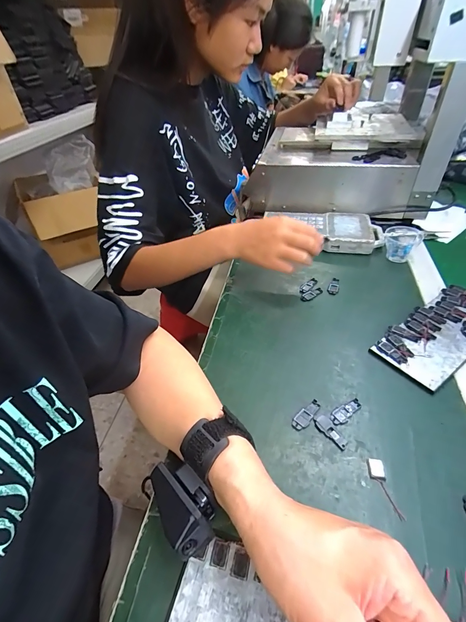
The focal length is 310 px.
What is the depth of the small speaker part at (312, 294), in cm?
47.6
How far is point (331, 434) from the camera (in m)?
0.310
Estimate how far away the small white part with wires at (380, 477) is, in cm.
27.2
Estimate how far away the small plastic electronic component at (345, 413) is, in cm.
32.7
